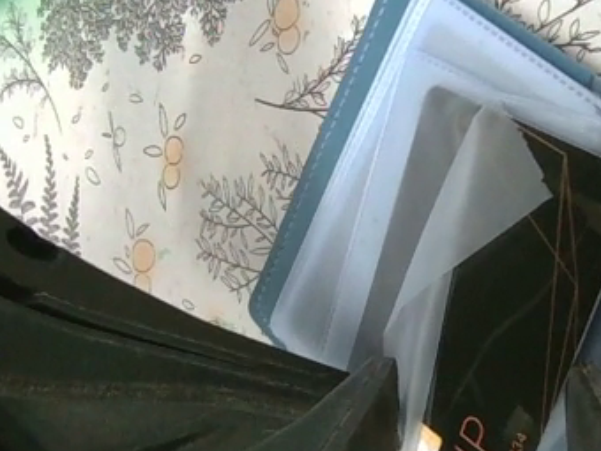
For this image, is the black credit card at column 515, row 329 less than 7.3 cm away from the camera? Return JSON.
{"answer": false}
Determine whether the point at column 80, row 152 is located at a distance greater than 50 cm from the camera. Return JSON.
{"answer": false}
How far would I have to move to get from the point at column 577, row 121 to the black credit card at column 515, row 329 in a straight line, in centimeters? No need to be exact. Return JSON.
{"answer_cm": 4}
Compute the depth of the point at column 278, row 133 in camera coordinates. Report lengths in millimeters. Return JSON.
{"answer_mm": 217}
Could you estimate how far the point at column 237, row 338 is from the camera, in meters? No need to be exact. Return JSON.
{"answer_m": 0.16}
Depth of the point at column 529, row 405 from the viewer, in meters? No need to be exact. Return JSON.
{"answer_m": 0.14}
